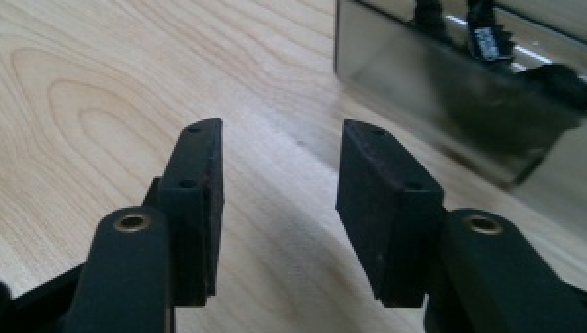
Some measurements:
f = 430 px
<question>How far away does the surface at (419, 255) sit from the point where this was shot?</question>
<answer>Approx. 77 mm</answer>
<question>From where this photo was taken, how far away is the surface at (235, 32)?</question>
<answer>Approx. 166 mm</answer>
<question>The surface at (67, 169): more than 300 mm from the lens or not? Write 1 for yes and 0 for no.</question>
<answer>0</answer>
<question>please estimate depth for the surface at (263, 177)</question>
<answer>Approx. 135 mm</answer>
<question>Between the surface at (128, 181) and the surface at (155, 159), what's the distance?</question>
<answer>Approx. 11 mm</answer>
